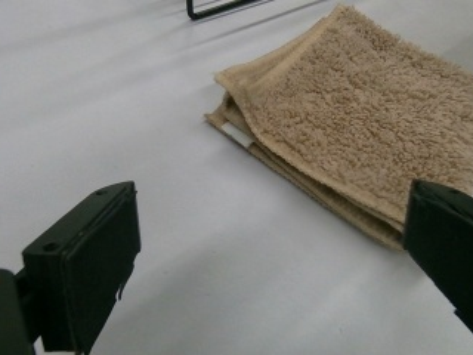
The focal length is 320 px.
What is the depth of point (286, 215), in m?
0.146
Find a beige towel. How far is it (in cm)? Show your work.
Position in the image: (362, 116)
Endpoints: (270, 54), (471, 189)
Span in the image = √((471 − 270)² + (189 − 54)²) = 242 px
Real span ≈ 12.3 cm
Distance = focal length × real span ÷ span in the image = 320 × 12.3 ÷ 242 = 16.3 cm
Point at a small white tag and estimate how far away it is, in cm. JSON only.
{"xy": [228, 127], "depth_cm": 16.7}
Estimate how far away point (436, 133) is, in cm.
16.3
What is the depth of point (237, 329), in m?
0.118
